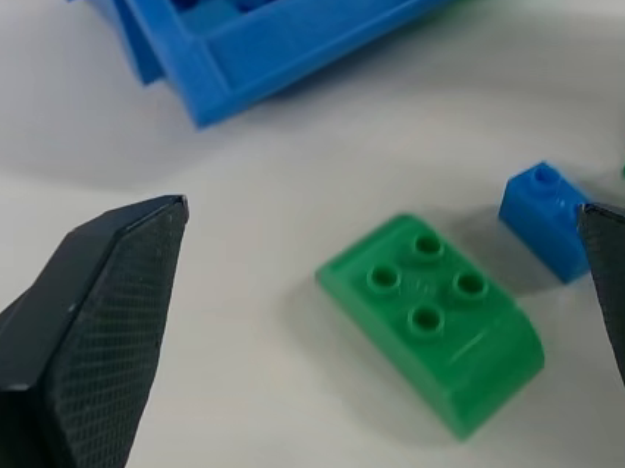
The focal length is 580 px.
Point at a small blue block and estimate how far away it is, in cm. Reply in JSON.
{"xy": [542, 203], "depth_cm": 17.7}
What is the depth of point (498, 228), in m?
0.184
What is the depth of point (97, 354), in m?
0.067
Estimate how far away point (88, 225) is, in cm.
7.9
